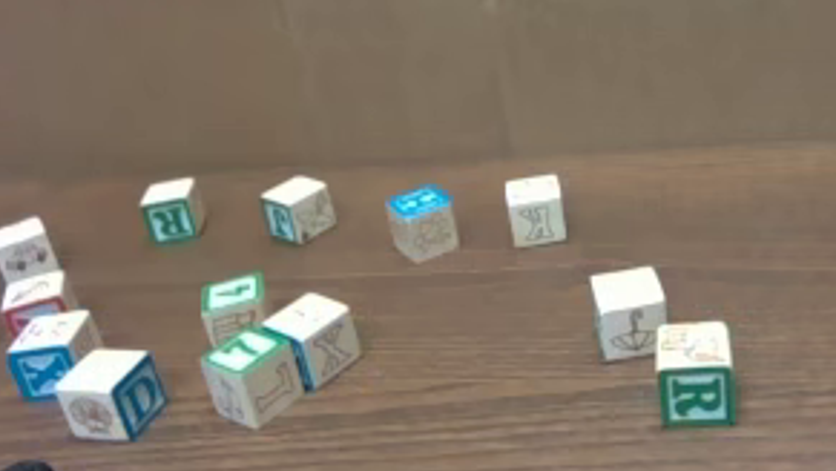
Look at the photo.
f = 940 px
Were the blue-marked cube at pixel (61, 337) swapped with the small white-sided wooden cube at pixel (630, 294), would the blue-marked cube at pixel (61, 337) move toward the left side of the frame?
no

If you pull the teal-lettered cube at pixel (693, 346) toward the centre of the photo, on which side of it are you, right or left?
left

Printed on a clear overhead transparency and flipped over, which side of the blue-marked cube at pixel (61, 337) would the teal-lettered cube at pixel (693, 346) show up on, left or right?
left

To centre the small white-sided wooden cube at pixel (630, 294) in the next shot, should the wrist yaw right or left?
right

